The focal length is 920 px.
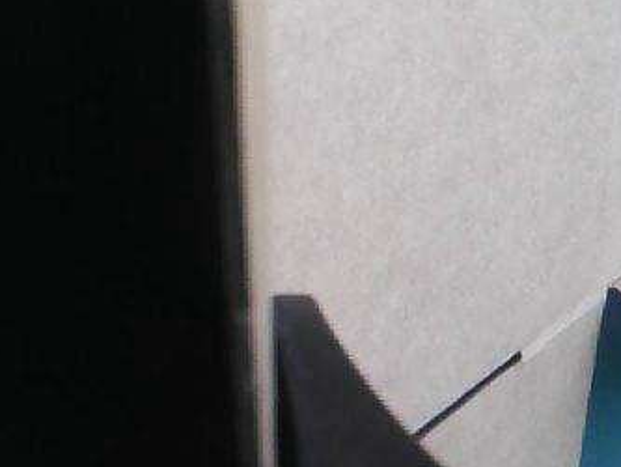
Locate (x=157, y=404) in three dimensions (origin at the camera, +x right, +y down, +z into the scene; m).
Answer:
(-0.015, 0.016, 0.092)

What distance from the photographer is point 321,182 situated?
177 millimetres

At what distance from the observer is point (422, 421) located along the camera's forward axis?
0.24 m

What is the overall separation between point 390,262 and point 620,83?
0.391ft

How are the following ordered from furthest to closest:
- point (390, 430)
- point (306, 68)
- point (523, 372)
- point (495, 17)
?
point (523, 372), point (495, 17), point (306, 68), point (390, 430)

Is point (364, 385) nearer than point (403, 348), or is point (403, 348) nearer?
point (364, 385)

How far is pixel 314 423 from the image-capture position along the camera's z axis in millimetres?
88

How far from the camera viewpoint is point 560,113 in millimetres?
253

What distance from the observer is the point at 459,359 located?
24.3 cm

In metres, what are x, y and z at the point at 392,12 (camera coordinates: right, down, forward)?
(0.016, -0.044, 0.180)

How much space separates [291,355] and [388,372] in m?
0.12

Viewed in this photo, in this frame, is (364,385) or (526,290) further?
(526,290)

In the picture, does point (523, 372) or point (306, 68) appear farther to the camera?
point (523, 372)

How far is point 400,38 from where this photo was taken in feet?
0.61

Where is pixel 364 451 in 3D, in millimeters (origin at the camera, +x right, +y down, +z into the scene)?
(5, 19, 84)

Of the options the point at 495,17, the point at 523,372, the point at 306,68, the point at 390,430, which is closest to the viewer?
the point at 390,430

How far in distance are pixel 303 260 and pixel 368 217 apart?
21 mm

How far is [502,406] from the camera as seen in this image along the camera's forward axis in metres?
0.27

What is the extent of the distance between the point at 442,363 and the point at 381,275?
4.3cm

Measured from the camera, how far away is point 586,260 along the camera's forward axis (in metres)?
0.29

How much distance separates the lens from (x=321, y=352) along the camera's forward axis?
0.334 feet

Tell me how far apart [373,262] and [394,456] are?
11.7 centimetres

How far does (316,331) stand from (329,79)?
0.07 metres
